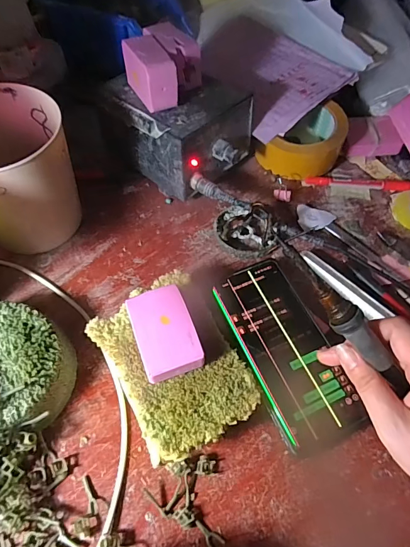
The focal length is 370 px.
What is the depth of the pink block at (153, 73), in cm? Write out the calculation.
Edge pixels: (144, 35), (159, 111)
Physical span across the view: about 7.8 cm
Span in the image = sqrt((159 - 144)^2 + (111 - 35)^2) = 77 px
Distance from the camera = focal length * physical span / span in the image = 370 * 7.8 / 77 = 37.5 cm
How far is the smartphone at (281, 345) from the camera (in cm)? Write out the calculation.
Edge pixels: (248, 266), (335, 443)
Physical span across the view: about 17.3 cm
Span in the image = sqrt((335 - 248)^2 + (443 - 266)^2) = 197 px
Distance from the camera = focal length * physical span / span in the image = 370 * 17.3 / 197 = 32.5 cm
